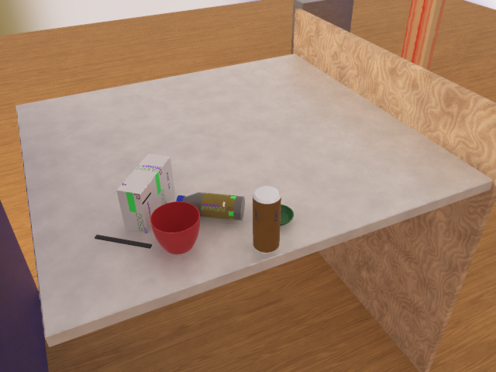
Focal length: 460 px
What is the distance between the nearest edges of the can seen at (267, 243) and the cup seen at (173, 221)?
about 103 mm
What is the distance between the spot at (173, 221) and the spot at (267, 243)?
about 205 mm
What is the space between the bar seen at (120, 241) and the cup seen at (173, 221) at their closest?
about 19 mm
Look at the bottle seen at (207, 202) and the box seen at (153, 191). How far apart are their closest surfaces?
about 32 mm
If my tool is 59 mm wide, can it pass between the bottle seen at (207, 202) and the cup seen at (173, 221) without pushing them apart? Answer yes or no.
no
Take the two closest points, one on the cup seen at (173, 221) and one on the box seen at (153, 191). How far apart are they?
about 27 mm
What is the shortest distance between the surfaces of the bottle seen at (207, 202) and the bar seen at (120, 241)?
about 105 mm
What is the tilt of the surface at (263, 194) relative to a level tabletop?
about 0°
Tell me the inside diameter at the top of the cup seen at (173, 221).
about 93 mm
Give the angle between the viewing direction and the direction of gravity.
about 54°
